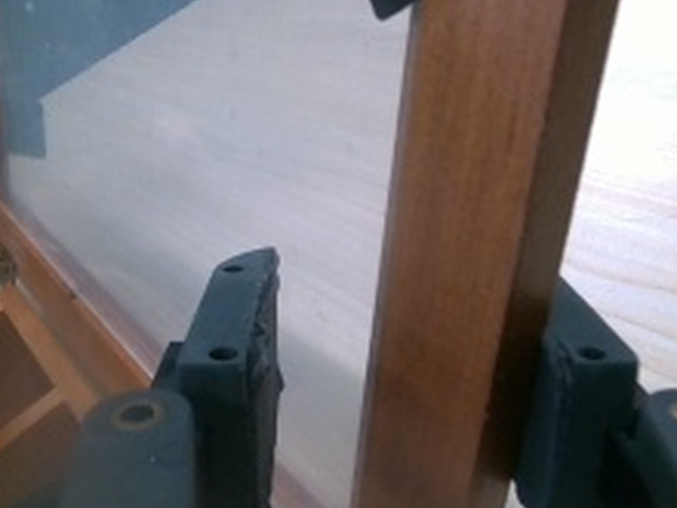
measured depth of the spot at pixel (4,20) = 23 centimetres
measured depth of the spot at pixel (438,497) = 8 centimetres
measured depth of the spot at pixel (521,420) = 8 centimetres
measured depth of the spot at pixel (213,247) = 14 centimetres
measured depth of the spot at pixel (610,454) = 7 centimetres
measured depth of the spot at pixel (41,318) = 22 centimetres
